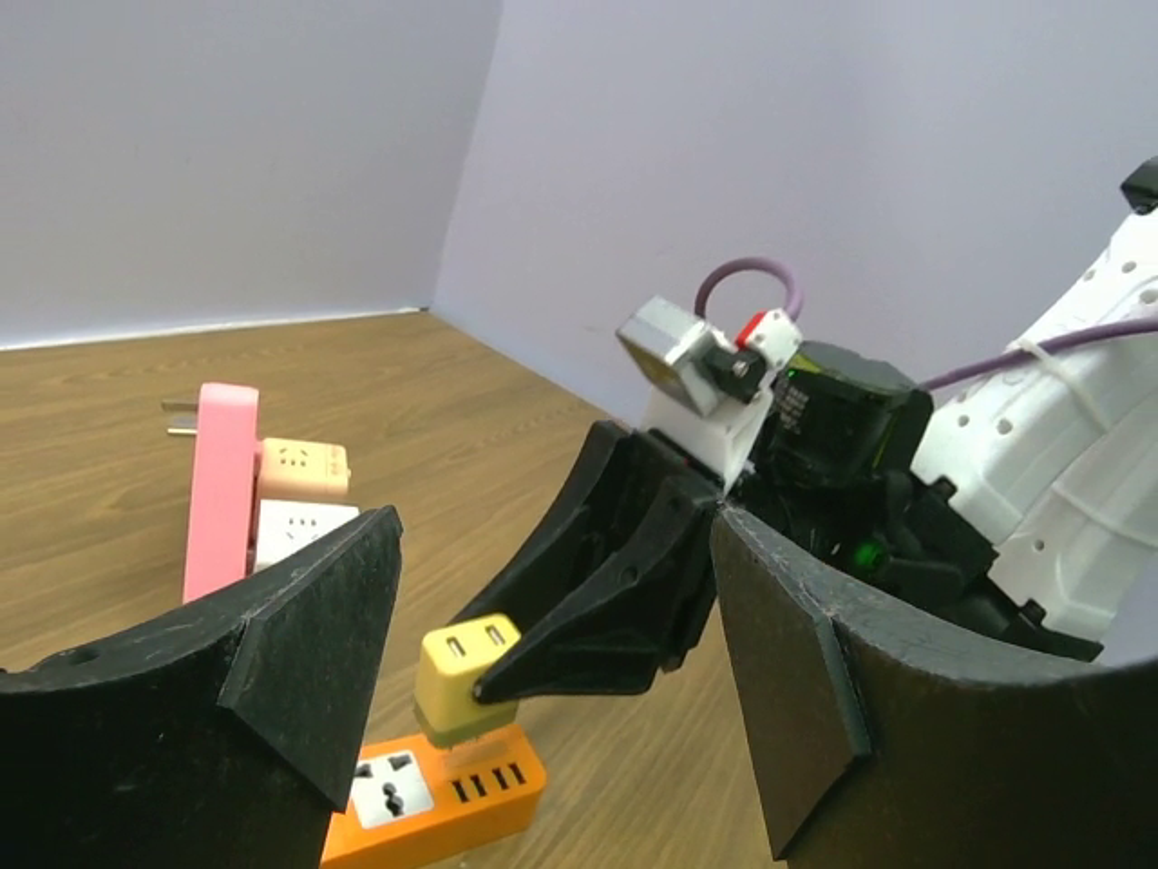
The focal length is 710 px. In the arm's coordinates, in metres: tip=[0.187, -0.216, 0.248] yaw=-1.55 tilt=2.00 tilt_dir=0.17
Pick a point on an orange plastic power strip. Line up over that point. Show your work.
Orange plastic power strip: pixel (427, 804)
Spot straight below the gripper: below the image
Offset right in the image ≈ 0.001 m
Offset up in the image ≈ 0.093 m
Image right, in the arm's axes = (cos(yaw), sin(yaw)) = (cos(-1.55), sin(-1.55)) = (0.021, -1.000)
Image up, in the arm's axes = (-sin(yaw), cos(yaw)) = (1.000, 0.021)
Move = offset right · image right + offset up · image up = 0.001 · (0.021, -1.000) + 0.093 · (1.000, 0.021) = (0.093, 0.001) m
Target = tip + move = (0.187, -0.216) + (0.093, 0.001) = (0.280, -0.215) m
Length of the move = √(0.093² + 0.001²) = 0.093 m
Lined up before the move (within 0.02 m)? 0.093 ≥ 0.02, so no
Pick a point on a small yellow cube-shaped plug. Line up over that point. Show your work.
Small yellow cube-shaped plug: pixel (456, 656)
Spot straight below the gripper: below the image
Offset right in the image ≈ -0.006 m
Offset up in the image ≈ 0.093 m
Image right, in the arm's axes = (cos(yaw), sin(yaw)) = (cos(-1.55), sin(-1.55)) = (0.021, -1.000)
Image up, in the arm's axes = (-sin(yaw), cos(yaw)) = (1.000, 0.021)
Move = offset right · image right + offset up · image up = -0.006 · (0.021, -1.000) + 0.093 · (1.000, 0.021) = (0.093, 0.008) m
Target = tip + move = (0.187, -0.216) + (0.093, 0.008) = (0.280, -0.208) m
Length of the move = √(0.093² + 0.008²) = 0.093 m
Lined up before the move (within 0.02 m)? 0.093 ≥ 0.02, so no
